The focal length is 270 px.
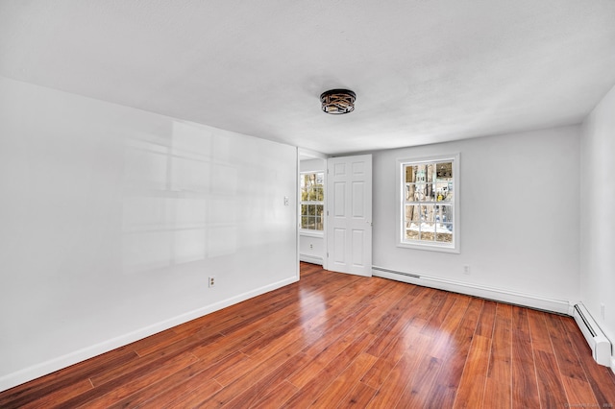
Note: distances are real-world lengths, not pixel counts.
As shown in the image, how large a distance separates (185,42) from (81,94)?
1443 mm

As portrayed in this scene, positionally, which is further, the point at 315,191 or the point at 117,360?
the point at 315,191

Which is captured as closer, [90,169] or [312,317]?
[90,169]

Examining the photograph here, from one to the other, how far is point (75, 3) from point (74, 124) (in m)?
1.42

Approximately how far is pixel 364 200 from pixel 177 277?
3.23m

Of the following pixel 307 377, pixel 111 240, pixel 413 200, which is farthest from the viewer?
pixel 413 200

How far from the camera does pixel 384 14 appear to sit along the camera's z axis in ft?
4.28

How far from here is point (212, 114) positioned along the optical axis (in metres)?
2.85

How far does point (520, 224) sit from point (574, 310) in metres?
1.11

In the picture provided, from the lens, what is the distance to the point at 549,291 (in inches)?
134

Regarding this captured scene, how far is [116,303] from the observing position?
253 cm

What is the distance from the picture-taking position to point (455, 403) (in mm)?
1824

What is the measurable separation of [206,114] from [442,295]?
3.94m

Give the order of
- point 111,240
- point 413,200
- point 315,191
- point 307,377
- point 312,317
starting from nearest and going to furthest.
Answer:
point 307,377 → point 111,240 → point 312,317 → point 413,200 → point 315,191

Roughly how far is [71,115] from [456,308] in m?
4.56

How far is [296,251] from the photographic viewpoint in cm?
458

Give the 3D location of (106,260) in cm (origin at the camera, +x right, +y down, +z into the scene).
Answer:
(-183, 51, 246)

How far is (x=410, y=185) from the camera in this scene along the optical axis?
183 inches

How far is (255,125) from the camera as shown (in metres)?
3.23

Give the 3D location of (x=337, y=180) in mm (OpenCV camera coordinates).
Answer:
(578, -468, 5176)

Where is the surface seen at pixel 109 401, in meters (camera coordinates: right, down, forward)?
(-1.36, 1.35, 1.86)

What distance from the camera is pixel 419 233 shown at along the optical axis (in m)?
4.55

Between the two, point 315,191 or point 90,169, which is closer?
point 90,169
